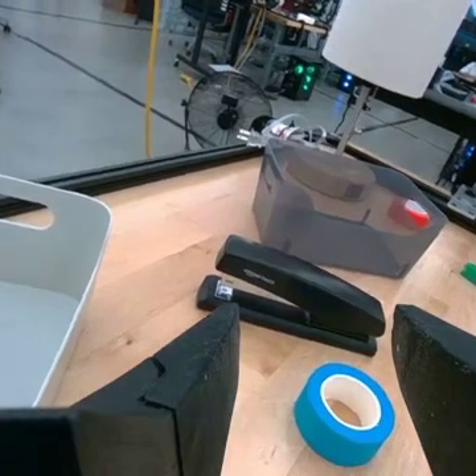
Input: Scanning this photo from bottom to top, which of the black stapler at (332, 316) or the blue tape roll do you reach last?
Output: the black stapler
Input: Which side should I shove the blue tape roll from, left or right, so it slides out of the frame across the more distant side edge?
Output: right
